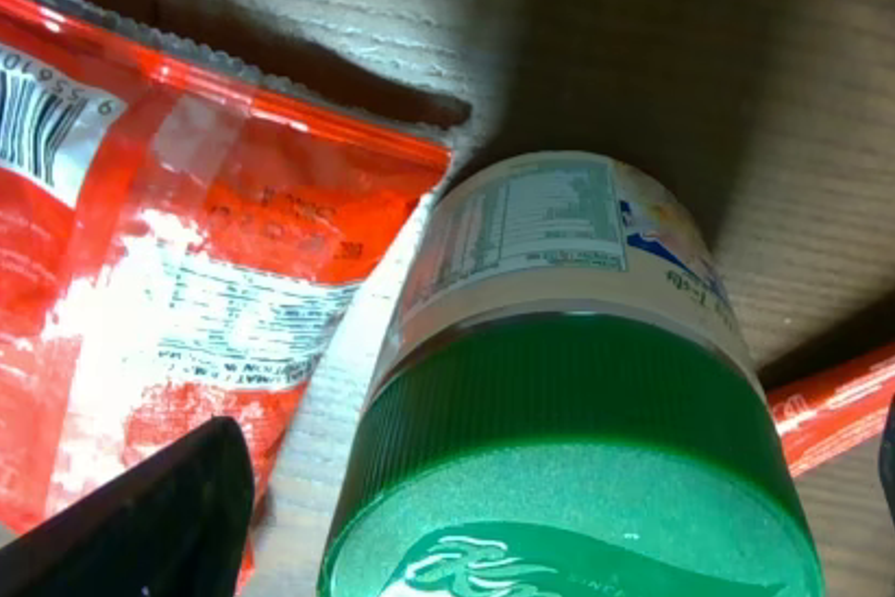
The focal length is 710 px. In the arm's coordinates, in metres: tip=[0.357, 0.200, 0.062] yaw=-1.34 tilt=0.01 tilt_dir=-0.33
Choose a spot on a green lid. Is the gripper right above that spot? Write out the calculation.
Green lid: at (567, 471)
Spot straight below the gripper: (547, 467)
Gap right in the picture ≈ 0.003 m
Gap up in the picture ≈ 0.012 m
Picture right, in the arm's axes = (cos(yaw), sin(yaw)) = (cos(-1.34), sin(-1.34)) = (0.229, -0.973)
Picture up, in the arm's axes = (-sin(yaw), cos(yaw)) = (0.973, 0.229)
Move = gap right * picture right + gap up * picture up = 0.003 * (0.229, -0.973) + 0.012 * (0.973, 0.229) = (0.012, 0.000) m
Target = tip + move = (0.357, 0.200) + (0.012, 0.000) = (0.369, 0.200) m
Length of the move = sqrt(0.012^2 + 0.000^2) = 0.012 m
Lined up (within 0.02 m)? 0.012 < 0.02, so yes
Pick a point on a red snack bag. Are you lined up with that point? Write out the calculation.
Red snack bag: at (136, 212)
Spot straight below the gripper: (547, 467)
Gap right in the picture ≈ -0.072 m
Gap up in the picture ≈ 0.020 m
Picture right, in the arm's axes = (cos(yaw), sin(yaw)) = (cos(-1.34), sin(-1.34)) = (0.229, -0.973)
Picture up, in the arm's axes = (-sin(yaw), cos(yaw)) = (0.973, 0.229)
Move = gap right * picture right + gap up * picture up = -0.072 * (0.229, -0.973) + 0.020 * (0.973, 0.229) = (0.003, 0.075) m
Target = tip + move = (0.357, 0.200) + (0.003, 0.075) = (0.360, 0.275) m
Length of the move = sqrt(0.003^2 + 0.075^2) = 0.075 m
Lined up (within 0.02 m)? 0.075 >= 0.02, so no
